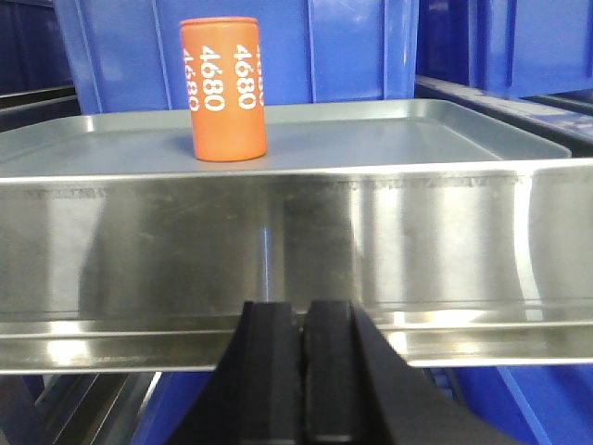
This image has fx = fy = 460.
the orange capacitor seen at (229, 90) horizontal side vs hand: Left.
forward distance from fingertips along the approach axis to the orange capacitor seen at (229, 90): 0.185 metres.
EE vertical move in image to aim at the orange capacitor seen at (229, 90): Up.
